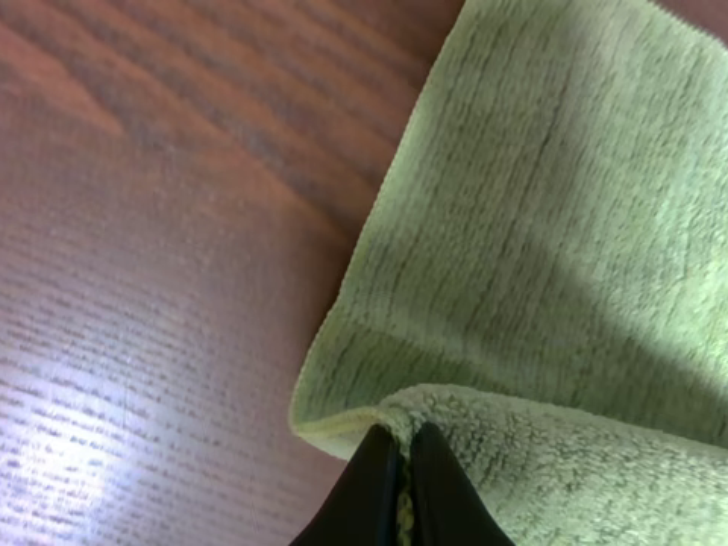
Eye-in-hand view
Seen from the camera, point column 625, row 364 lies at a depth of 0.182 m.
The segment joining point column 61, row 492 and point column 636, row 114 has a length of 0.234 m.
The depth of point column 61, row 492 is 0.152 m.
